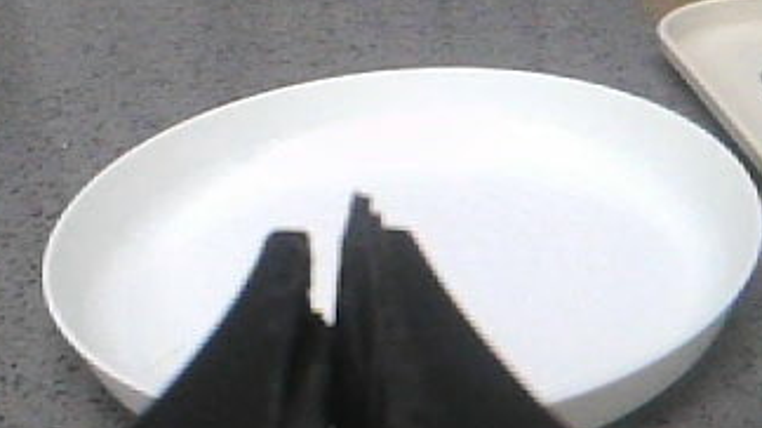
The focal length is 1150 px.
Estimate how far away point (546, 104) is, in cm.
37.7
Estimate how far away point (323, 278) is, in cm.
32.3
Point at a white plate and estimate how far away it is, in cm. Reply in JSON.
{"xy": [532, 219], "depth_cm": 33.3}
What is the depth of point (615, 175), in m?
0.345
